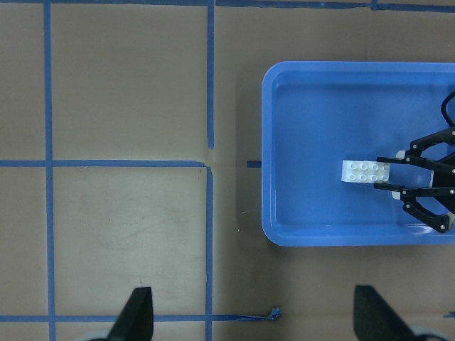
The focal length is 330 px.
Question: I'd like the distance from the camera to the block at (366,170). Use inches. Round it. Don't use digits.
Answer: Nineteen inches

Question: Does the block at (366,170) have a width larger than 0.6 inches? (Y/N)
Answer: Y

Question: what length is the block at (366,170)
Use inches. Round it. Don't use digits.
Answer: Three inches

